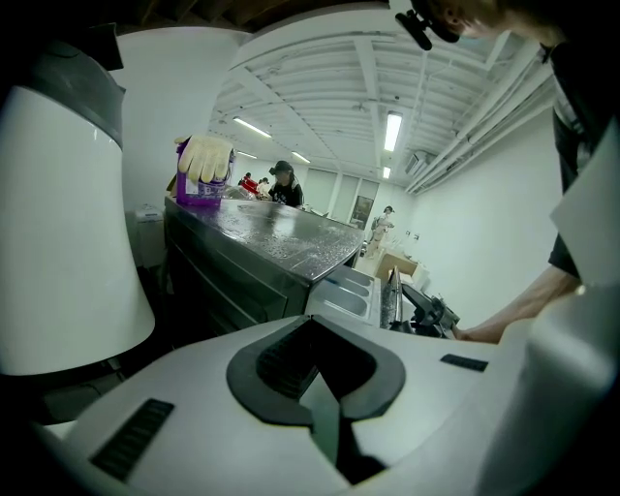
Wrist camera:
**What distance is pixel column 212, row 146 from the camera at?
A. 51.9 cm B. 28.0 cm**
B.

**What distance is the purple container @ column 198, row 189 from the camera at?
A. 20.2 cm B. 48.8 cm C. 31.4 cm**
C.

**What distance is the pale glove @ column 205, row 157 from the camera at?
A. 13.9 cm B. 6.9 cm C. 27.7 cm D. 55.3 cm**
C.

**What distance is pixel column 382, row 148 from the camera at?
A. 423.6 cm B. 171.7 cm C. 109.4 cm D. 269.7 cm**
D.

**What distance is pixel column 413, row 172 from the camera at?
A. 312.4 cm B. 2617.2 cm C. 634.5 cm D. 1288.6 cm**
A.

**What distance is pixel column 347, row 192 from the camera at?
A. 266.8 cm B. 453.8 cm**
B.

